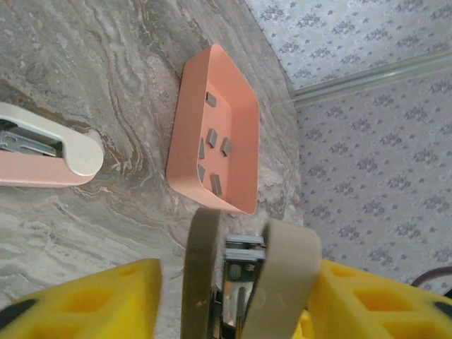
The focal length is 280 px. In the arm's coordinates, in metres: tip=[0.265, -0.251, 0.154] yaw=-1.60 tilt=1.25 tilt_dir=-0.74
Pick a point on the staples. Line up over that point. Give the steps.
Staples: at (212, 135)
Going straight down, the gripper lands at: (13, 272)
Gap right in the picture ≈ 0.179 m
Gap up in the picture ≈ 0.164 m
Picture right, in the arm's axes = (cos(yaw), sin(yaw)) = (cos(-1.60), sin(-1.60)) = (-0.029, -1.000)
Picture up, in the arm's axes = (-sin(yaw), cos(yaw)) = (1.000, -0.029)
Move = gap right * picture right + gap up * picture up = 0.179 * (-0.029, -1.000) + 0.164 * (1.000, -0.029) = (0.159, -0.184) m
Goal = tip + move = (0.265, -0.251) + (0.159, -0.184) = (0.424, -0.435) m
Length of the move = sqrt(0.159^2 + (-0.184)^2) = 0.243 m
Lined up before moving (within 0.02 m)? 0.243 >= 0.02, so no
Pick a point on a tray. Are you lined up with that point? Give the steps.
Tray: at (182, 152)
Going straight down, the gripper lands at: (13, 272)
Gap right in the picture ≈ 0.106 m
Gap up in the picture ≈ 0.110 m
Picture right, in the arm's axes = (cos(yaw), sin(yaw)) = (cos(-1.60), sin(-1.60)) = (-0.029, -1.000)
Picture up, in the arm's axes = (-sin(yaw), cos(yaw)) = (1.000, -0.029)
Move = gap right * picture right + gap up * picture up = 0.106 * (-0.029, -1.000) + 0.110 * (1.000, -0.029) = (0.107, -0.109) m
Goal = tip + move = (0.265, -0.251) + (0.107, -0.109) = (0.372, -0.360) m
Length of the move = sqrt(0.107^2 + (-0.109)^2) = 0.153 m
Lined up (within 0.02 m)? 0.153 >= 0.02, so no
